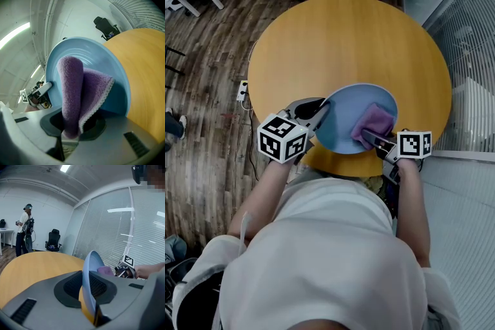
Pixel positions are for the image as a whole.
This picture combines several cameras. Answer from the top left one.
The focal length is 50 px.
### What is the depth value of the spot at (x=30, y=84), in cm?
352.0 cm

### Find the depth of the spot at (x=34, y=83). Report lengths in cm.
411.9 cm

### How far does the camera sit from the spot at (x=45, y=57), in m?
2.910 m

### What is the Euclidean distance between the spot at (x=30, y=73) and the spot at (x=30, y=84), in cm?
156.7 cm

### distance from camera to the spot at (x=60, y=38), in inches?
78.4 in

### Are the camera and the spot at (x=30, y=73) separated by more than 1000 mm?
yes

